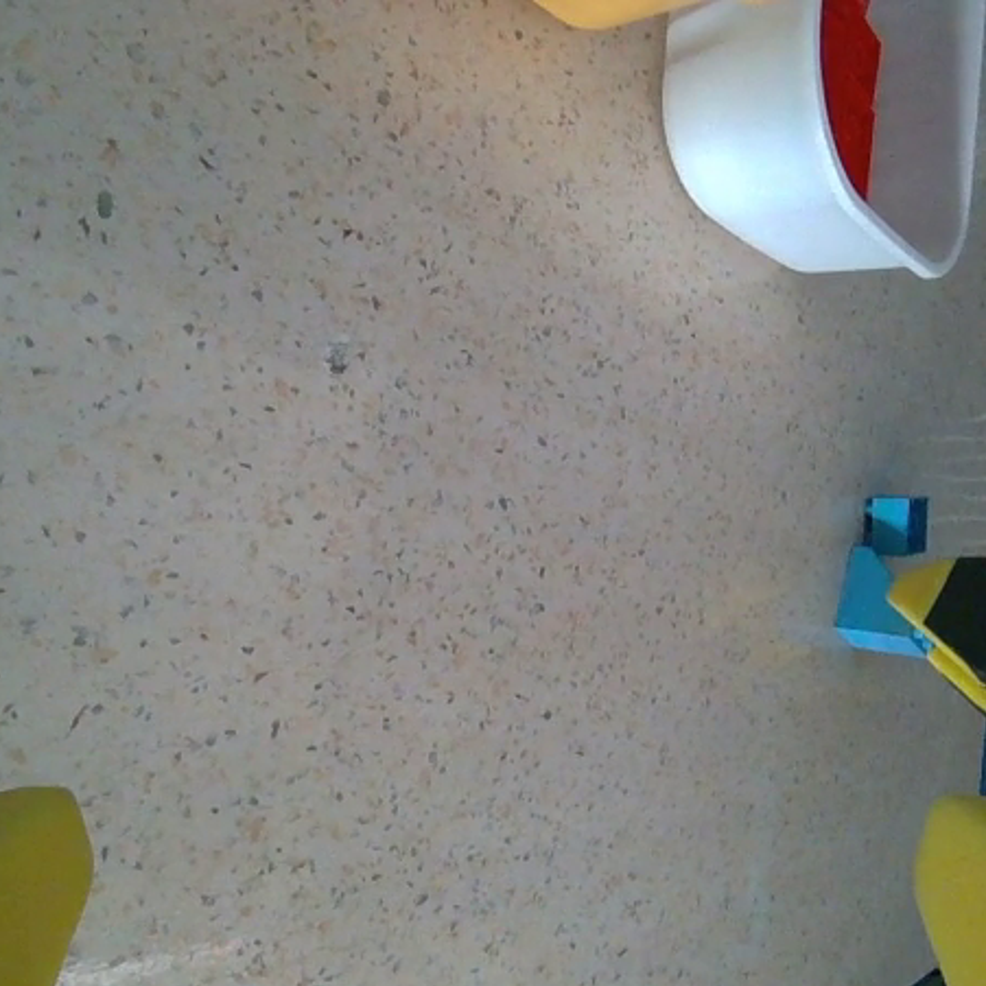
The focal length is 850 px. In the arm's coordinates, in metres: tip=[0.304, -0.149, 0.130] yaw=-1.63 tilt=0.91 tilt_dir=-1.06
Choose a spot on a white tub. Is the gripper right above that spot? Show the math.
White tub: pixel (748, 156)
Where the gripper would land: (75, 675)
Error right in the image ≈ 0.205 m
Error up in the image ≈ 0.153 m
Image right, in the arm's axes = (cos(yaw), sin(yaw)) = (cos(-1.63), sin(-1.63)) = (-0.059, -0.998)
Image up, in the arm's axes = (-sin(yaw), cos(yaw)) = (0.998, -0.059)
Move = error right × image right + error up × image up = 0.205 × (-0.059, -0.998) + 0.153 × (0.998, -0.059) = (0.141, -0.214) m
Goal = tip + move = (0.304, -0.149) + (0.141, -0.214) = (0.445, -0.363) m
Distance to move = √(0.141² + (-0.214)²) = 0.256 m
Lined up (within 0.02 m)? 0.256 ≥ 0.02, so no
